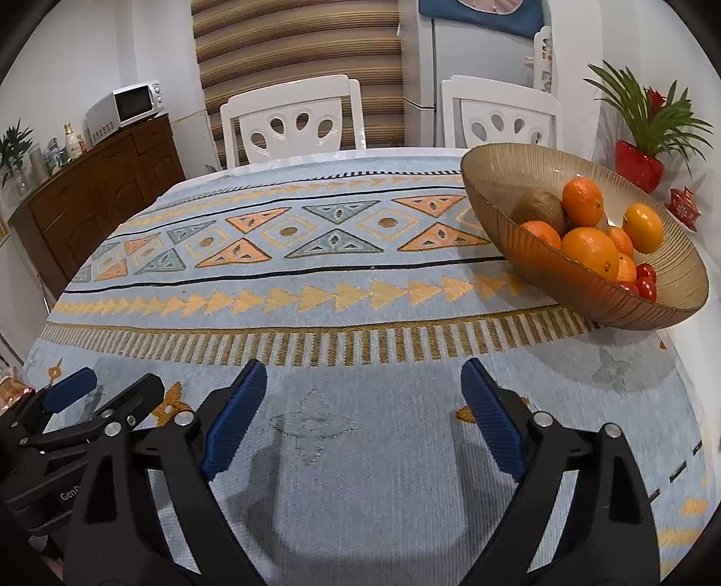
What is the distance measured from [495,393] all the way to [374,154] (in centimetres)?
49.5

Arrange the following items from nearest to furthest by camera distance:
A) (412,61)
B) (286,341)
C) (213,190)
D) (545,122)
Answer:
(286,341), (213,190), (545,122), (412,61)

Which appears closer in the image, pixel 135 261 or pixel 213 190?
pixel 135 261

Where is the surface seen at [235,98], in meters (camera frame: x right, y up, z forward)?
(-0.325, 0.493, 0.543)

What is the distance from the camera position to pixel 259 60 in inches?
46.85

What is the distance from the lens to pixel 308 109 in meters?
0.59

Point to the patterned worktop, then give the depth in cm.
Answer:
[342, 278], 22.0 cm

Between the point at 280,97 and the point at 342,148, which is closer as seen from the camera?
the point at 280,97

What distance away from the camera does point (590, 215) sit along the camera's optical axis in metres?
0.16

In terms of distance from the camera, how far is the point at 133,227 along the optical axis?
34.9 cm

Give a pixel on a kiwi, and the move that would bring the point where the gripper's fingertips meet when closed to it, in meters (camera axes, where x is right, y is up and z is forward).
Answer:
(540, 212), offset (0.144, 0.099, 0.055)

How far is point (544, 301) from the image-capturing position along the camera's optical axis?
0.18m

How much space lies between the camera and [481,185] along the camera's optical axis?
243 millimetres

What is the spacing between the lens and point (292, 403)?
0.482 ft

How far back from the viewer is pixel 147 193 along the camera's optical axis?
1.17m

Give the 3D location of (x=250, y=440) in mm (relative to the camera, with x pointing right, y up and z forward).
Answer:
(-61, -84, 130)

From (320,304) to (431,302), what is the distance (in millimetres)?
80

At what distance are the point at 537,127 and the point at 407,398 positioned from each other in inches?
30.65

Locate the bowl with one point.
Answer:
(510, 179)

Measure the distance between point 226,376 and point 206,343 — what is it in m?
0.04
